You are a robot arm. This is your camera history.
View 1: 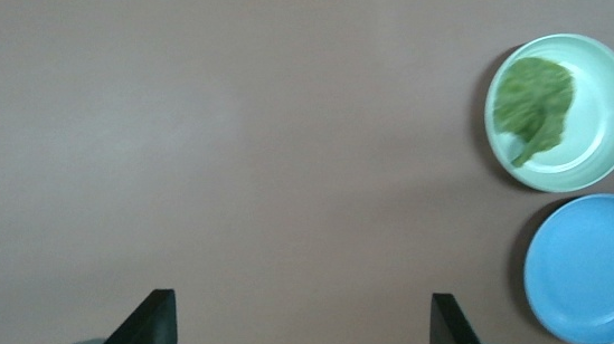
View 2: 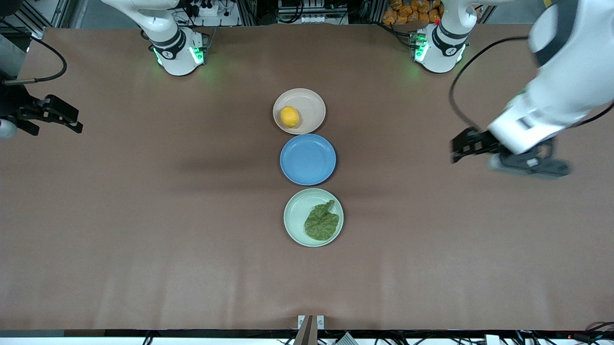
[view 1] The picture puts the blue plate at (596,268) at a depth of 57.1 centimeters.
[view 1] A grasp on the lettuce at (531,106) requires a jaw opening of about 9.5 centimeters.
